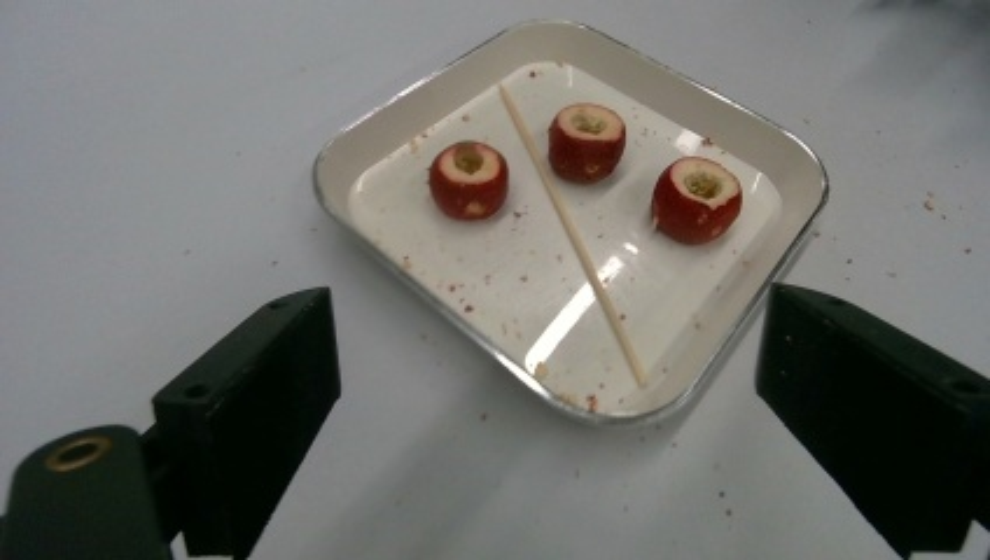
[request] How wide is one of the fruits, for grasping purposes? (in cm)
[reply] 2.7
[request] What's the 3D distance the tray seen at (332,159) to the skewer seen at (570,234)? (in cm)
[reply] 9.2
